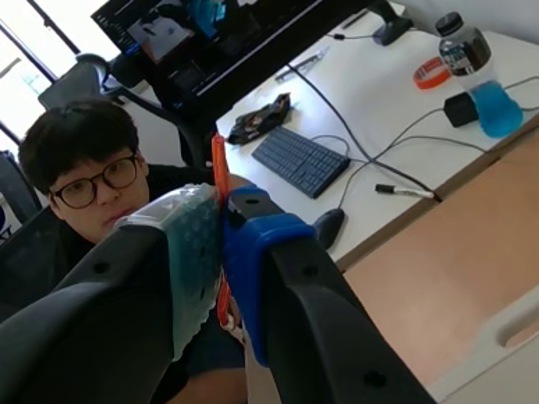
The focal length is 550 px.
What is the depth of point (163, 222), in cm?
10.6
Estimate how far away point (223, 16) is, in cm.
127.1
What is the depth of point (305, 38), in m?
1.318
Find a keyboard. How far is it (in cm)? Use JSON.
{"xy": [297, 158], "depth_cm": 130.8}
